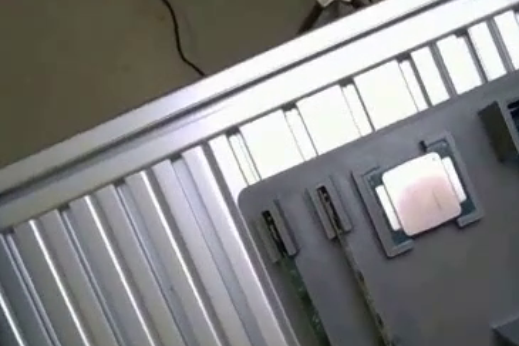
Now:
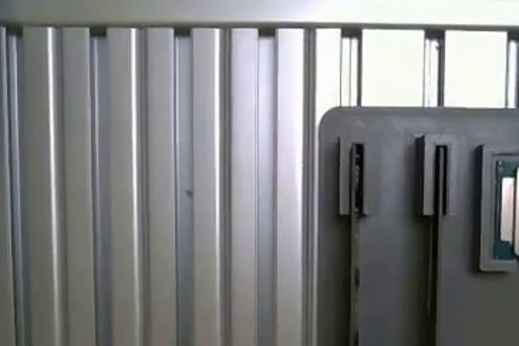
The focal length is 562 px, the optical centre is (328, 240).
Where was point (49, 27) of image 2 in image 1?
[29, 220]
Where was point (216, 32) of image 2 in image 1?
[142, 173]
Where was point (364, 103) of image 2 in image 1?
[263, 176]
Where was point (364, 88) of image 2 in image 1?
[259, 167]
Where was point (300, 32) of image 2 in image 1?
[198, 147]
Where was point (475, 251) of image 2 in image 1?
[380, 245]
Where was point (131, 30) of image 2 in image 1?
[85, 197]
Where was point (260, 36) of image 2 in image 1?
[173, 162]
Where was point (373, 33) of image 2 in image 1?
[247, 126]
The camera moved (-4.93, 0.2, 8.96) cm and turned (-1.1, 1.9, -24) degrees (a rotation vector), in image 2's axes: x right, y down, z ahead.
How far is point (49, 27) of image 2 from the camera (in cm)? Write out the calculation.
In image 1: (29, 220)
Lens distortion: small
Corrected for the turn = (29, 220) rotated by (1.1, -1.9, 24) degrees = (41, 83)
Shift in y = 83 - 27 = 56 px
Pixels from centre = 83 - 240 = -157 px
Depth = (focal length * move down - pixels from centre * move ahead) / shift = (562 * 0.2 - (-157) * 8.96) / 56 = (112.4 - (-1406.72)) / 56 = 1519.12 / 56 = 27.1 cm
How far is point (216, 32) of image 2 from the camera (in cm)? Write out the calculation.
In image 1: (142, 173)
Lens distortion: small
Corrected for the turn = (142, 173) rotated by (1.1, -1.9, 24) degrees = (167, 87)
Shift in y = 87 - 32 = 55 px
Pixels from centre = 87 - 240 = -153 px
Depth = (focal length * move down - pixels from centre * move ahead) / shift = (562 * 0.2 - (-153) * 8.96) / 55 = (112.4 - (-1370.88)) / 55 = 1483.28 / 55 = 27.0 cm
